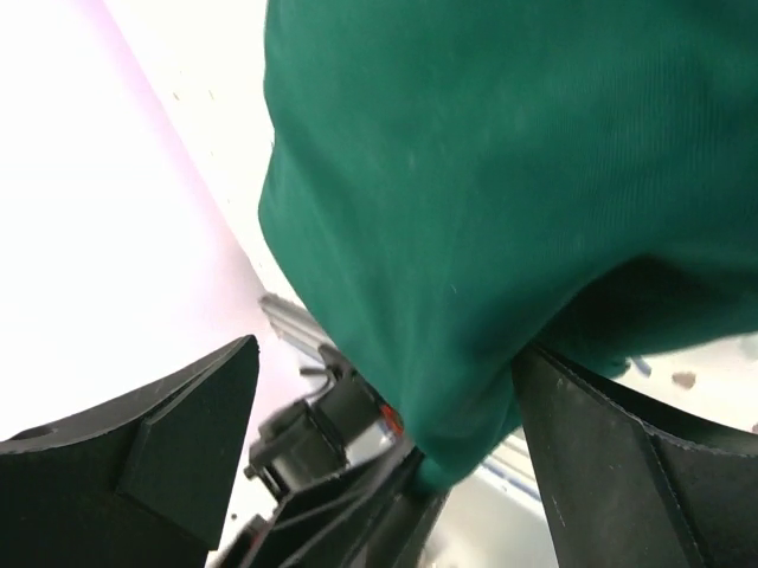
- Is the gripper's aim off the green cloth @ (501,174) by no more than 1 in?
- No
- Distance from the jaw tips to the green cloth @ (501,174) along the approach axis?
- The gripper's remaining advance to be level with the green cloth @ (501,174) is 1.1 cm.
